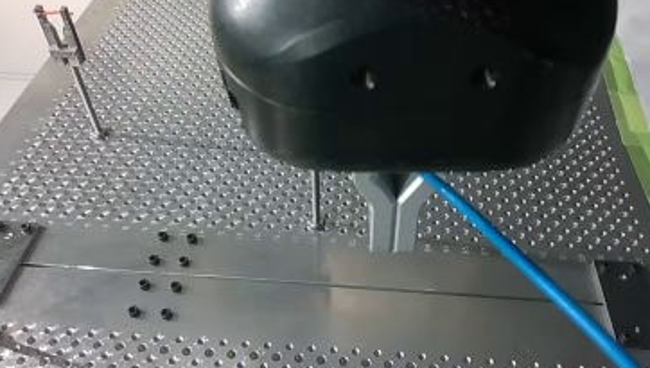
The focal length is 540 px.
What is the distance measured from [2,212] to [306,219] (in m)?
0.33

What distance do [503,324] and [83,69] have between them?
653mm

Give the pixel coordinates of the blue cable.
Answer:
(546, 291)

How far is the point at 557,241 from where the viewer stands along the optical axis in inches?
22.57

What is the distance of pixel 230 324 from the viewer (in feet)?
1.67

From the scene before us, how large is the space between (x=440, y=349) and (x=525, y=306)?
99mm

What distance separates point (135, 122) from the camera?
0.71 meters

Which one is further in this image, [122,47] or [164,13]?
[164,13]

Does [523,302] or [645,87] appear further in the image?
[645,87]

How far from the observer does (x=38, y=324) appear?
51.1 centimetres

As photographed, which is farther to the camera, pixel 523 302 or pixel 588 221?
pixel 588 221

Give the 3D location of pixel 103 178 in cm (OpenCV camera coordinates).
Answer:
(-25.5, -0.6, 64.3)

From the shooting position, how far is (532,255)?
56.0cm

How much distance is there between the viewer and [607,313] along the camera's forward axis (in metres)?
0.51

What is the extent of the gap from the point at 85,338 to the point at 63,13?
1.042ft

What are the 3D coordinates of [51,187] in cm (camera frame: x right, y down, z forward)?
(-30.8, 0.5, 63.4)

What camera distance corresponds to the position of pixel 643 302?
51.5cm

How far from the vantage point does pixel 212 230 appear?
1.928 feet
